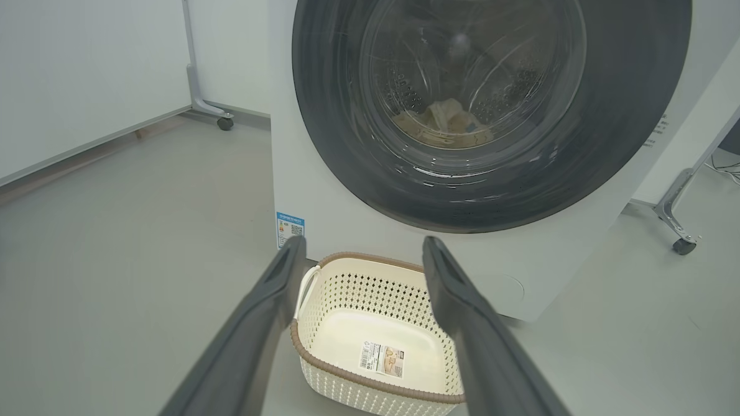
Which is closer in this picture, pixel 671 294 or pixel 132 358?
pixel 132 358

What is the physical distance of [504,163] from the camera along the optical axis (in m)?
0.473

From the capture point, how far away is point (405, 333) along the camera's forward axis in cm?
60.1

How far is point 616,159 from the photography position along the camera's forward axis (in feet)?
1.275

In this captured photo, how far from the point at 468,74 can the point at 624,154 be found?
0.754ft

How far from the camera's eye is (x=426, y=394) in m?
0.385

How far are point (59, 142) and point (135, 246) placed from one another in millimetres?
478

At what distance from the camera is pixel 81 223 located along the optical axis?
0.734 metres

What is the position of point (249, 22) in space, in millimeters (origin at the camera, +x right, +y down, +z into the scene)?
(-446, -684, 1080)

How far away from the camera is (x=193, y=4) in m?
1.092

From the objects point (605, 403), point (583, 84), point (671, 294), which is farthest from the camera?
point (671, 294)

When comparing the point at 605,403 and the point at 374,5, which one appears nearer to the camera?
the point at 374,5

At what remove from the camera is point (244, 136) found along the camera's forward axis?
1258mm

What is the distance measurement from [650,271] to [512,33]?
880 millimetres

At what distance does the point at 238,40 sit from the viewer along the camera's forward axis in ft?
3.696

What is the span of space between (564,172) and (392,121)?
262 millimetres

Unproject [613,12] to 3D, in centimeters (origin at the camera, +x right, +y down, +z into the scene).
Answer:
(27.1, -21.8, 32.5)

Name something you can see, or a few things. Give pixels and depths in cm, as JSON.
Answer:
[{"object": "wheeled stand", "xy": [666, 209], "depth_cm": 105.3}, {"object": "basket", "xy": [370, 405], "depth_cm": 43.5}, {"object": "white partition", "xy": [58, 76], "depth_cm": 77.6}, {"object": "clothes", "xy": [444, 124], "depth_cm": 49.9}]
